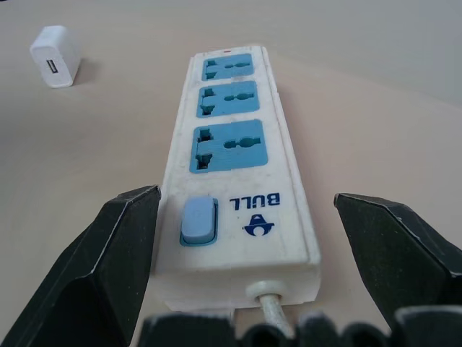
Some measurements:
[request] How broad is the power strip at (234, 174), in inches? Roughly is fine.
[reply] 2 in.
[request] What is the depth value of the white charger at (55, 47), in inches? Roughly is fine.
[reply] 9 in.
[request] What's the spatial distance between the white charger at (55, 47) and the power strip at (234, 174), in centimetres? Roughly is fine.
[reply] 20 cm.
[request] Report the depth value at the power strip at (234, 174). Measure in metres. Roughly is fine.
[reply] 0.12 m.
